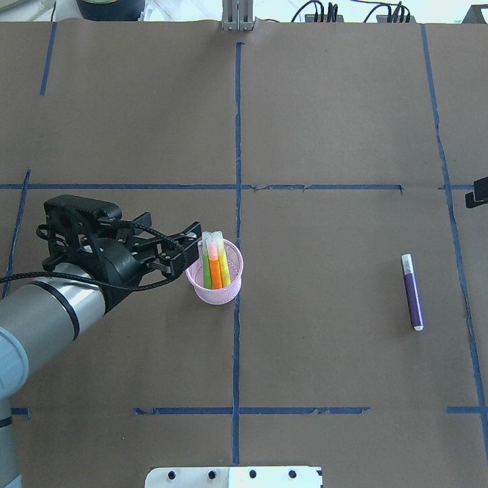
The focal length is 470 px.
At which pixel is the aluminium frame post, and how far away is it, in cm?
(236, 15), 99.2 cm
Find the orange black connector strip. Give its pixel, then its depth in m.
(316, 17), 1.132 m
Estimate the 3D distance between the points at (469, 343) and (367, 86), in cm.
54.4
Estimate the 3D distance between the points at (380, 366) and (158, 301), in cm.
39.1
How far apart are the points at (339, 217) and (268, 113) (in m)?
0.262
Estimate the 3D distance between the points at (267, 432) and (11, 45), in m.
0.943
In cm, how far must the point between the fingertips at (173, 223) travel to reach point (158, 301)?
21.2
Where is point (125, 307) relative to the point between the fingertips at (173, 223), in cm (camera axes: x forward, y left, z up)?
15.8, 10.7, -13.8
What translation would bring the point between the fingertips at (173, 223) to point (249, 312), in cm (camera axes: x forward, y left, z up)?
15.6, -10.6, -14.6
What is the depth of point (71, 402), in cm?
75.9
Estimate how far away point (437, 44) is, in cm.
102.6
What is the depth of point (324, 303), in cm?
82.0
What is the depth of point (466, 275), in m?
0.840
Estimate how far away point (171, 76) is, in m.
0.986
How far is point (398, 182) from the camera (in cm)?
90.2
